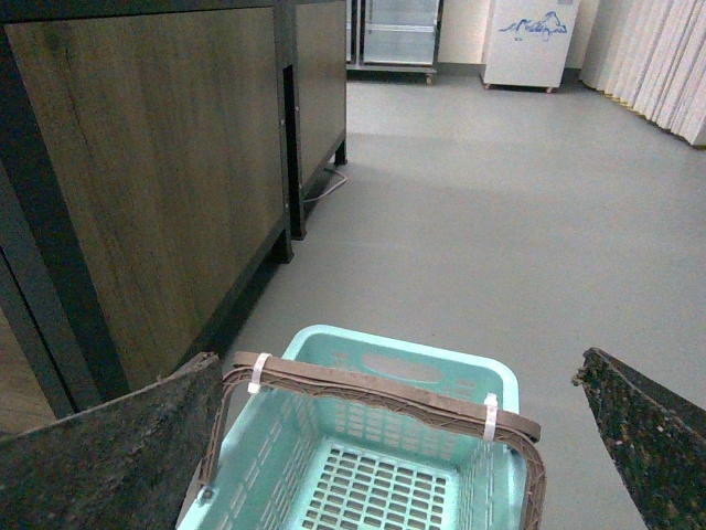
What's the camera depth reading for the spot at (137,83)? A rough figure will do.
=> approx. 451 mm
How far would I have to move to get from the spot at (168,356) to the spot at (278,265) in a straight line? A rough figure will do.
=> approx. 476 mm
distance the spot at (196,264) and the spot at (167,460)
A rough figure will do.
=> approx. 575 mm
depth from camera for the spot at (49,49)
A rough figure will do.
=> approx. 332 mm
